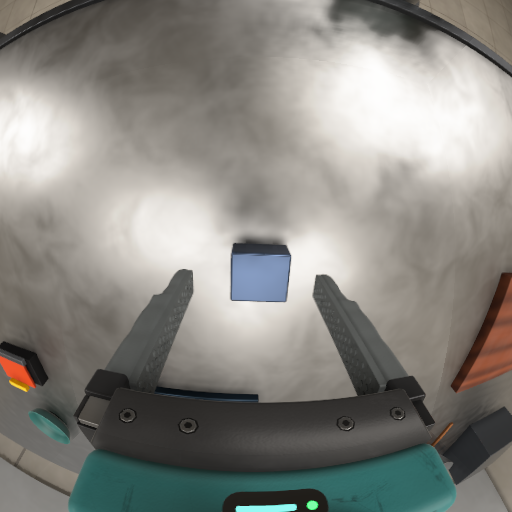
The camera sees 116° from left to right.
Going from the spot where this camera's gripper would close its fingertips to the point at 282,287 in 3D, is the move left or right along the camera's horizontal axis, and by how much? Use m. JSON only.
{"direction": "right", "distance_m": 0.024}

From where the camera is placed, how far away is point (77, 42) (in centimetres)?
15.2

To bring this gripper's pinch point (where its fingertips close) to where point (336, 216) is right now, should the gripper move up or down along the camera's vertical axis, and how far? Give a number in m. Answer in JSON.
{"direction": "up", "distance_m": 0.055}

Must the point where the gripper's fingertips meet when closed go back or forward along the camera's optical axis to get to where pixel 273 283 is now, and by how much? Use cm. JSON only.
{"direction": "forward", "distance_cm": 4.6}

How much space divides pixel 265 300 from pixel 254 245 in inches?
1.94

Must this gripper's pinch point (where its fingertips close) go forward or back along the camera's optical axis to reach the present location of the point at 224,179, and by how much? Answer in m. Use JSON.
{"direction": "forward", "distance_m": 0.045}

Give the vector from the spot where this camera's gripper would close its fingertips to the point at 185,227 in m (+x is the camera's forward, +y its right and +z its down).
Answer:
(0.058, -0.063, -0.045)

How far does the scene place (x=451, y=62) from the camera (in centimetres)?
16.6

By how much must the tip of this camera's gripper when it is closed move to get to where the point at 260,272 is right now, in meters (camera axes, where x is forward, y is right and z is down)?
(0.042, 0.005, -0.005)

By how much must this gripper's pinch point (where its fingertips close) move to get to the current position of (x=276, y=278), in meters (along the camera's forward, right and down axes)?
(0.044, 0.018, 0.000)

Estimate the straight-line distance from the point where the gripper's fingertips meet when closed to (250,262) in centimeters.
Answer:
4.1

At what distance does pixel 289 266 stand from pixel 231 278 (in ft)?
0.162

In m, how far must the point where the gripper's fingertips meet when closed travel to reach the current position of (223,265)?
0.078

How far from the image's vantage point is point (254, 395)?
29.5cm

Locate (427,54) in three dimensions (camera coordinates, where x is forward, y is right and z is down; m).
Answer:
(0.166, 0.185, -0.217)

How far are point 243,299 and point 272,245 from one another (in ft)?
0.179

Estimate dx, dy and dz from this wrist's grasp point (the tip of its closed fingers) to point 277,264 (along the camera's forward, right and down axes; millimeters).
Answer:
(40, 19, -11)

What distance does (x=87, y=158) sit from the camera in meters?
0.198

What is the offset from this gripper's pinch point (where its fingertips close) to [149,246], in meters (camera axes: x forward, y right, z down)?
(0.063, -0.102, -0.028)

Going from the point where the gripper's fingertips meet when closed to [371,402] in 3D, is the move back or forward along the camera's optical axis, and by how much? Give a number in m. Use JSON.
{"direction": "back", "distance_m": 0.113}
